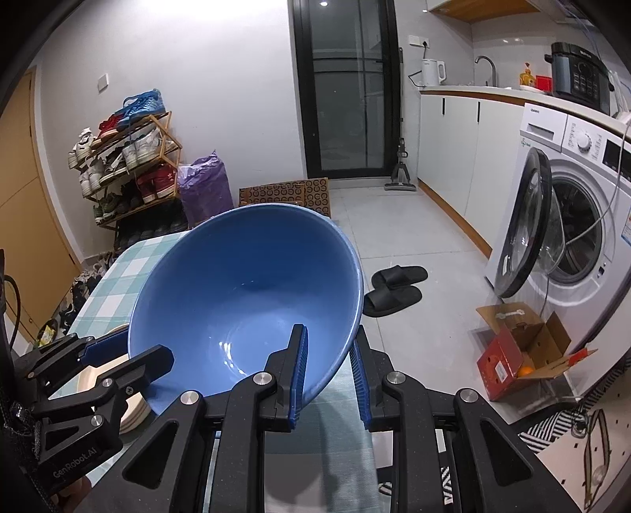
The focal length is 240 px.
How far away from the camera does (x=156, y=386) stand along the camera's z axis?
0.383 ft

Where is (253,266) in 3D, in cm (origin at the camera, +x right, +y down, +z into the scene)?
(-6.4, -0.6, 20.4)

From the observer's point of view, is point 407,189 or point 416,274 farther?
point 407,189

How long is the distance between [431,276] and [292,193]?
824 mm

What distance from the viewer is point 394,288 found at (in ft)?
3.246

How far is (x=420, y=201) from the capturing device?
1.712 meters

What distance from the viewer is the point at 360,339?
10.9 centimetres

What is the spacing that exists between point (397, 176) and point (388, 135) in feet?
1.163

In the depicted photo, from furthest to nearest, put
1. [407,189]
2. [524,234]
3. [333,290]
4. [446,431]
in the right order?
[407,189] > [524,234] > [333,290] > [446,431]

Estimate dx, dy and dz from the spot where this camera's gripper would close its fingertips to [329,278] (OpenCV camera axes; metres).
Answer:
(0.000, -0.033, 0.036)

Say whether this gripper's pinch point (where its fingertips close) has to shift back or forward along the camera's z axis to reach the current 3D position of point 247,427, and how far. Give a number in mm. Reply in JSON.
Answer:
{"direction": "back", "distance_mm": 73}

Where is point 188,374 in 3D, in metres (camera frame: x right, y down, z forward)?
(-0.103, 0.076, 0.148)

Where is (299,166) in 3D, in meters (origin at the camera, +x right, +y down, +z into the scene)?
(-0.150, -0.576, 1.212)

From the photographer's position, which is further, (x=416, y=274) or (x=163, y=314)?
(x=416, y=274)

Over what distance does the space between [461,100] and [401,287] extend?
1.161m

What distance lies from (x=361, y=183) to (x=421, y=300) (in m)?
1.321

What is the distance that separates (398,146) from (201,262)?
1.932m

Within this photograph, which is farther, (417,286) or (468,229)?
(468,229)

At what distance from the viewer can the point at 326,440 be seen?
0.220m

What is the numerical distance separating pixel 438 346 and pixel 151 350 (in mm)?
868

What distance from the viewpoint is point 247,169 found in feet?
3.872

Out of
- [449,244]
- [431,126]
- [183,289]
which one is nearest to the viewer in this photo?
[183,289]

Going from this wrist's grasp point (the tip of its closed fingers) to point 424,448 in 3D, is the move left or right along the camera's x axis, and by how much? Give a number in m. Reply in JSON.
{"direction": "right", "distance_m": 0.024}

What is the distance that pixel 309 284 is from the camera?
18.4 cm

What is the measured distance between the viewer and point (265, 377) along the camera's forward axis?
0.258ft

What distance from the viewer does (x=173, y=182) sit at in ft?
3.181

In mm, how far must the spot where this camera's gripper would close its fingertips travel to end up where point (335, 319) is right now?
27
